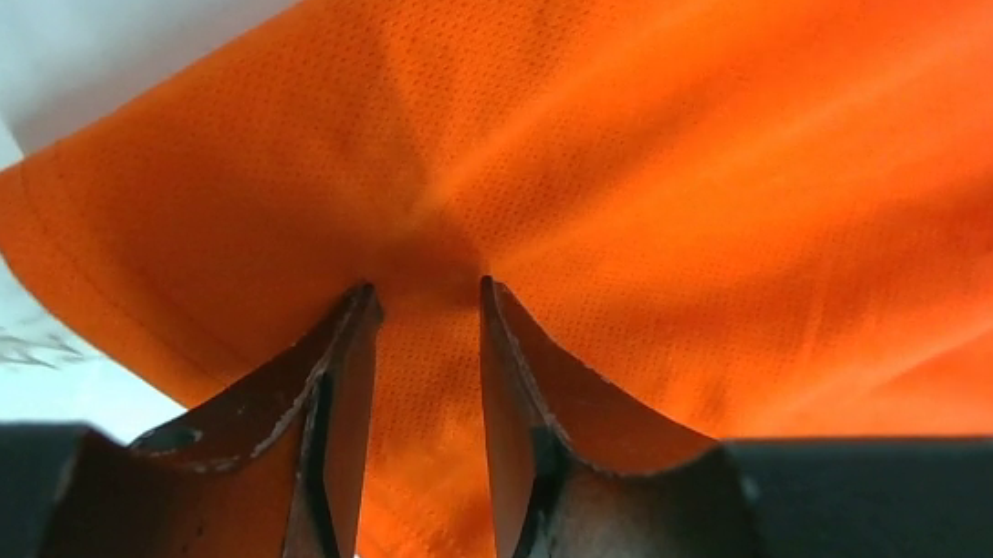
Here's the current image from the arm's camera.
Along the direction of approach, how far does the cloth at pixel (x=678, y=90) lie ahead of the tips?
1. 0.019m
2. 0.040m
1.

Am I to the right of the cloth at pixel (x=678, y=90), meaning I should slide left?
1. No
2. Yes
1.

